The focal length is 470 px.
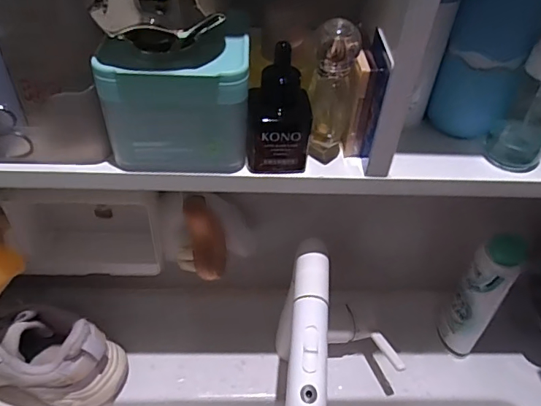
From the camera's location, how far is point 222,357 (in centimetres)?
55.6

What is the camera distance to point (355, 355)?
56.6 cm

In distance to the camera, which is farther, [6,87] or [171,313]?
[171,313]

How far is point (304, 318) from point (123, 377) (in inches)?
10.58

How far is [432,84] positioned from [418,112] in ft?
0.076

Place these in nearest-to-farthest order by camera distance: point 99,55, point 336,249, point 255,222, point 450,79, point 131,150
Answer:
point 99,55
point 131,150
point 450,79
point 255,222
point 336,249

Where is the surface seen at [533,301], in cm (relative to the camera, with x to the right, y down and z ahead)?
(29.8, 11.2, 53.9)

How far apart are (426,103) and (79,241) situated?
0.381m

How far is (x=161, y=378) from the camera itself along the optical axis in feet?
1.767

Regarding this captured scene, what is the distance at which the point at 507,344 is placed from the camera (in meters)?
0.581

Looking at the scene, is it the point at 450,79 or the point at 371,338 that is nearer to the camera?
the point at 450,79

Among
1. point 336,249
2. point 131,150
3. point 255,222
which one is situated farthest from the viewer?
point 336,249

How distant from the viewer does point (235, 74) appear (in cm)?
27.9

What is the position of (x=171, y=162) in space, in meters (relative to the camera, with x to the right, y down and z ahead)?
(-0.067, -0.027, 0.320)

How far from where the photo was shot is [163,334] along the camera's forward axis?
1.941 feet

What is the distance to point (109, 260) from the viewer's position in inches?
21.18

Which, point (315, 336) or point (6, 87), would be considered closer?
point (6, 87)

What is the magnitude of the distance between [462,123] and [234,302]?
0.357 meters

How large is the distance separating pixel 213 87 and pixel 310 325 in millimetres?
185

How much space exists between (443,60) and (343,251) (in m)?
0.293

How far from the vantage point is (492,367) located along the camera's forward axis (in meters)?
0.562

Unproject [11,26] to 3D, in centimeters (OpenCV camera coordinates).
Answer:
(-15.5, -10.5, 28.4)

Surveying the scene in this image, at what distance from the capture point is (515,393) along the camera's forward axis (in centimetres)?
53.5
